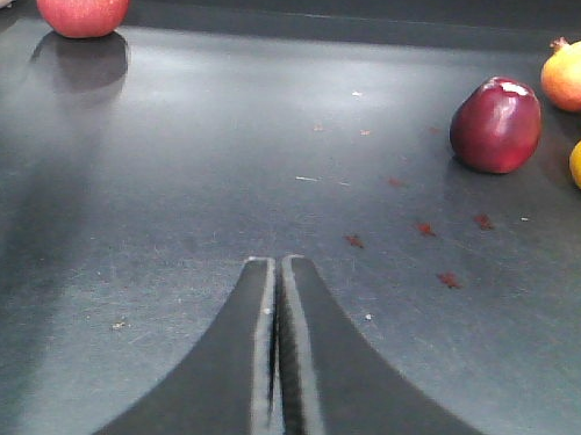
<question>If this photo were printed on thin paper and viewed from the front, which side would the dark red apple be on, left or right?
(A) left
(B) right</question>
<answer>B</answer>
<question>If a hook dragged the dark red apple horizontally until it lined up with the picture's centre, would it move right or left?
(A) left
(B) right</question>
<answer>A</answer>
